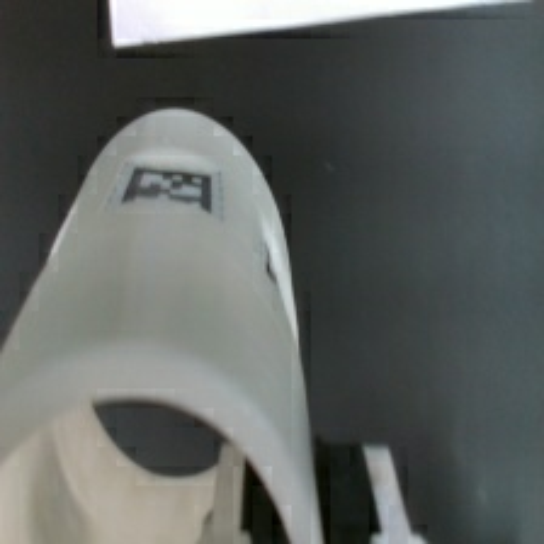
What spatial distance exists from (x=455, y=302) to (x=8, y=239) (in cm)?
24.4

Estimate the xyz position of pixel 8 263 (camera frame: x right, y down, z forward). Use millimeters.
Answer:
(-142, -1, 204)

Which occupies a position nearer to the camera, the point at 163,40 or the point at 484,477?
the point at 163,40

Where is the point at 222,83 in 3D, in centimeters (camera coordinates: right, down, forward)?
(-2.8, -5.3, 19.7)

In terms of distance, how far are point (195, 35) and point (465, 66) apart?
14.0 cm

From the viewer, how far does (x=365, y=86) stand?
20.1cm

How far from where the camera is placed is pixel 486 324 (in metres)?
0.221

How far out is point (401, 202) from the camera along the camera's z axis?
210 millimetres

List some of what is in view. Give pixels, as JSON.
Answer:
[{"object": "shade", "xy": [176, 268]}]

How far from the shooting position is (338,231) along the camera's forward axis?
210 millimetres

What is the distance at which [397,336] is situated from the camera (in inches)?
8.64

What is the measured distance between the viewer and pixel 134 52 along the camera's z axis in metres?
0.194

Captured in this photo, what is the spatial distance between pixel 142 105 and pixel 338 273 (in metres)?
0.115

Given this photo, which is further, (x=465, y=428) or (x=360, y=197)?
(x=465, y=428)

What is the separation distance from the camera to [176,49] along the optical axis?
7.65 inches

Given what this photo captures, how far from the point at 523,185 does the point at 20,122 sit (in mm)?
267

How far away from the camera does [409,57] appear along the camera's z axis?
7.88 inches
